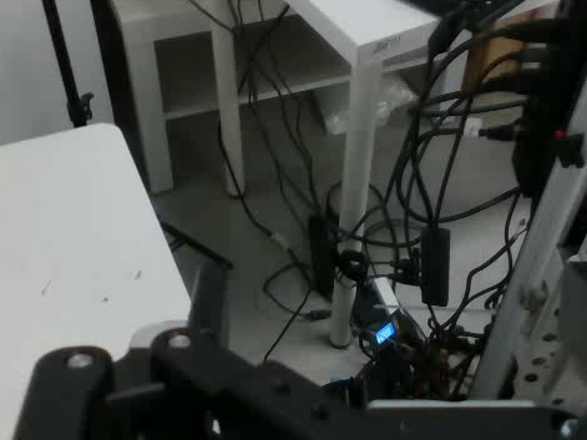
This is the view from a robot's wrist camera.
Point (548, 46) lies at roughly 0.56 meters from the camera.
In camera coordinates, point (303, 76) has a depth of 1.66 meters.
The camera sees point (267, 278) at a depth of 1.55 meters.
